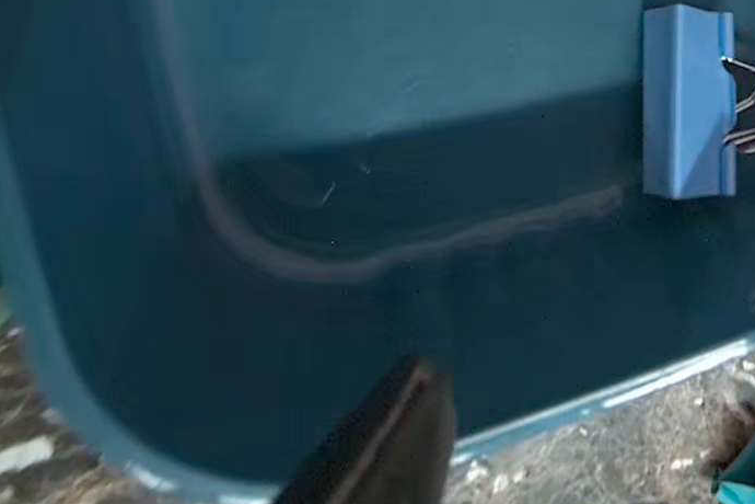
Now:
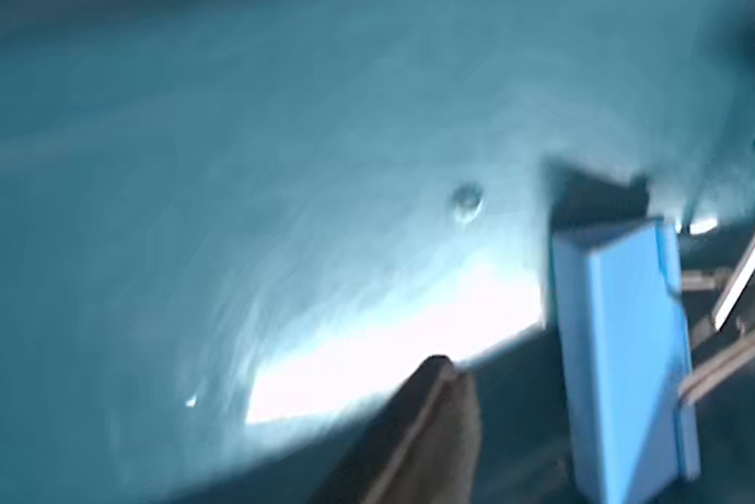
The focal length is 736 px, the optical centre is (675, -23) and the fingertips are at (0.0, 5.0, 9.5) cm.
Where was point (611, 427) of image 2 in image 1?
[676, 140]
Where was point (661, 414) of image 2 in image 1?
[712, 145]
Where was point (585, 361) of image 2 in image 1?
[664, 89]
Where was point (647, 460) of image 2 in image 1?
[700, 169]
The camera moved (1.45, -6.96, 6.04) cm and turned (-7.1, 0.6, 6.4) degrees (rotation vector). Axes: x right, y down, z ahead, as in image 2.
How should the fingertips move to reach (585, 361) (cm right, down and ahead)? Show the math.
In image 1: (664, 89)
Lens distortion: small
With the camera's turn undone = (664, 89) rotated by (7.1, -0.6, -6.4) degrees = (664, -2)
Disparity in y = -2 - 361 = -363 px
Pixels from centre = -2 - (-23) = 21 px
Depth = (focal length * move down - pixels from centre * move ahead) / disparity = (736 * (-6.96) - 21 * 6.04) / (-363) = (-5122.56 - 126.84) / (-363) = -5249.4 / (-363) = 14.5 cm
Right of the camera ≈ -1.8 cm
Down from the camera ≈ 7.1 cm
Offset = (right, down, depth) - fingertips = (-1.8, 7.1, 14.5) - (0.0, 5.0, 9.5) = (-1.8, 2.1, 5.0) cm
Would the fingertips close on that exact spot? no
